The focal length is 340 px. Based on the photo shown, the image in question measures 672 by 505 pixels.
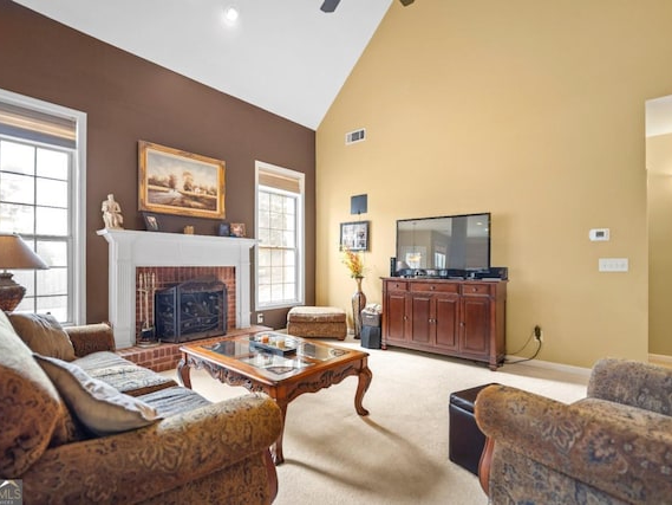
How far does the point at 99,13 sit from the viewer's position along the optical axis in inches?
133

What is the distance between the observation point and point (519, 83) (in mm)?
4081

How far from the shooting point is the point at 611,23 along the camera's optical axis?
358cm

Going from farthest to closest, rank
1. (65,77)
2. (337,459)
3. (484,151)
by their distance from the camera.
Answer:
(484,151) > (65,77) > (337,459)

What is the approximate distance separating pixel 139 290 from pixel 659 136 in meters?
6.29

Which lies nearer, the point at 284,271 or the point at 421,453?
the point at 421,453

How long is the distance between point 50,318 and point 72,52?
276 centimetres

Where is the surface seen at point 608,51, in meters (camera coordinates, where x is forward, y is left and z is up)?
(3.59, -2.78, 2.05)

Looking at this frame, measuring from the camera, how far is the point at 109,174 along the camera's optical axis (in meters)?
3.63

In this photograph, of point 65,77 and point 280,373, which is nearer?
point 280,373

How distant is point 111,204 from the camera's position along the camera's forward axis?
3501mm

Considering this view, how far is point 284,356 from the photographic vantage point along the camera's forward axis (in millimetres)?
2533

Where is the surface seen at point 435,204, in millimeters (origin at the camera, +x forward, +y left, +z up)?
(4690, -1336, 655)

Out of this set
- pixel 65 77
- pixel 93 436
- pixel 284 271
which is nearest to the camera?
pixel 93 436

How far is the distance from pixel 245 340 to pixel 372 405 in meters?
1.23

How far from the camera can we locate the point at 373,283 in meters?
5.26

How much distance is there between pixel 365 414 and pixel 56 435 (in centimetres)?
205

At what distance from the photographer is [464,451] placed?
77.0 inches

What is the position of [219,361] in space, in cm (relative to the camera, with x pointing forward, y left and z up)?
(234, 81, -75)

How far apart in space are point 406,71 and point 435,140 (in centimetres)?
115

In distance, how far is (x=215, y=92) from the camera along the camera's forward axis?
15.1ft

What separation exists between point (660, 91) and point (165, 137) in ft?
17.1

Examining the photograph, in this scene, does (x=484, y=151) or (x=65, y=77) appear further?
(x=484, y=151)
